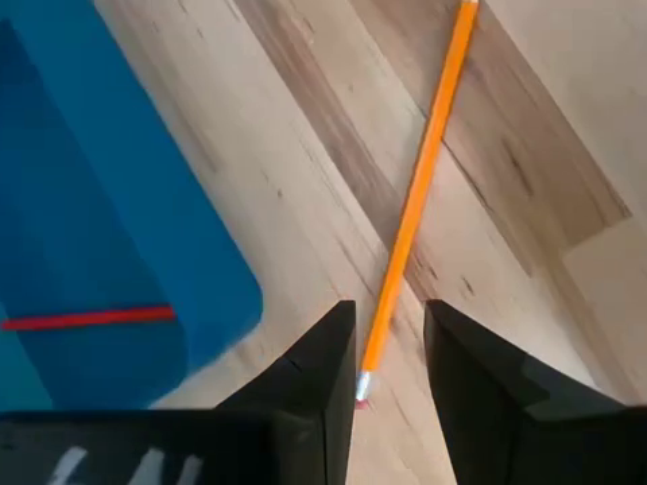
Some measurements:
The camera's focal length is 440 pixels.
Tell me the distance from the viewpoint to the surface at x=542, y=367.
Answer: 6.8 cm
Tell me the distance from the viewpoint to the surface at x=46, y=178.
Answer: 26.9 cm
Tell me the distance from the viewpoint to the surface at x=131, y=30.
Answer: 23.6 cm
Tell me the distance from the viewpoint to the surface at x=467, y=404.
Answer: 7.5 cm
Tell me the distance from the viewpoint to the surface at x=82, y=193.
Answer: 25.9 cm
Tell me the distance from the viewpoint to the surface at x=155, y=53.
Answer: 23.1 cm
